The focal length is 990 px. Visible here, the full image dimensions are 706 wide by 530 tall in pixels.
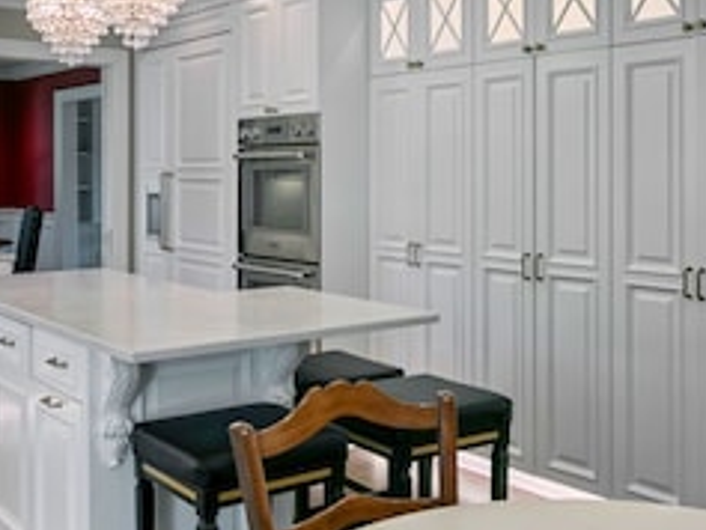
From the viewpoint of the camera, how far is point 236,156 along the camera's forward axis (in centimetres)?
560

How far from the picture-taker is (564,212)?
389 cm

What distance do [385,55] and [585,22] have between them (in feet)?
4.31

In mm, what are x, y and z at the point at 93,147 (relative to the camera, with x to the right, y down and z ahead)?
(-2170, -1014, 8472)

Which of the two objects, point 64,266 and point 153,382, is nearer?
point 153,382

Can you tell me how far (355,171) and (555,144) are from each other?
1315 mm

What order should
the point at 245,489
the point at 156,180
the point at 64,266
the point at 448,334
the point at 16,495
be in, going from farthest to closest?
the point at 64,266, the point at 156,180, the point at 448,334, the point at 16,495, the point at 245,489

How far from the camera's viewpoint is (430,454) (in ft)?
9.39

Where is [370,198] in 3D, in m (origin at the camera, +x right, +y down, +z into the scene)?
(0.10, -0.35, 4.97)

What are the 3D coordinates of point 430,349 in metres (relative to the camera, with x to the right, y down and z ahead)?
(0.36, 0.38, 4.58)

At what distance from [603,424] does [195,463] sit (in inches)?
71.6

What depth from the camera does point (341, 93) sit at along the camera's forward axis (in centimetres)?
490

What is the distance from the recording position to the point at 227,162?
18.8ft

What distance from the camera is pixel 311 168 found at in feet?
16.1

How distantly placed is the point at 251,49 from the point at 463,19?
151 cm

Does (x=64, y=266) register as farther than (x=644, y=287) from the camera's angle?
Yes

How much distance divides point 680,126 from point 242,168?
2755 millimetres

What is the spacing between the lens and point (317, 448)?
259 centimetres

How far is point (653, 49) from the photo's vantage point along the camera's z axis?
11.5 feet

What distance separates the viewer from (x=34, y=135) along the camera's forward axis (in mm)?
9379

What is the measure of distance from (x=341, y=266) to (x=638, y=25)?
2000 millimetres

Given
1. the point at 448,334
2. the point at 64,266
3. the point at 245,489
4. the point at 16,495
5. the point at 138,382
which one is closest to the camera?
the point at 245,489
